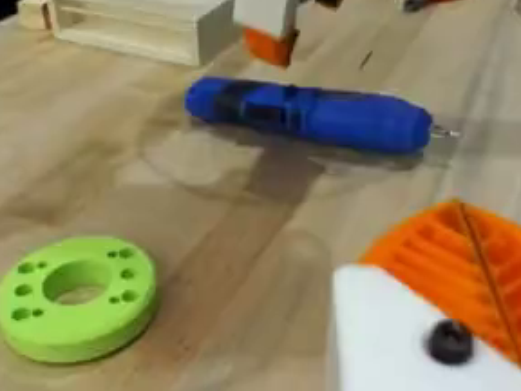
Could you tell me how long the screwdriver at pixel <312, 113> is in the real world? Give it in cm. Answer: 20.6
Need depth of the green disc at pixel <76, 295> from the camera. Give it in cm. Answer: 38.9
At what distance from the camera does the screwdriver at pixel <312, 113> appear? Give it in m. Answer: 0.523
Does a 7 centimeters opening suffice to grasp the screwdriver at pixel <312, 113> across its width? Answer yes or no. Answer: yes
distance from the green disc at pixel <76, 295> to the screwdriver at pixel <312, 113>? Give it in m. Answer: 0.229
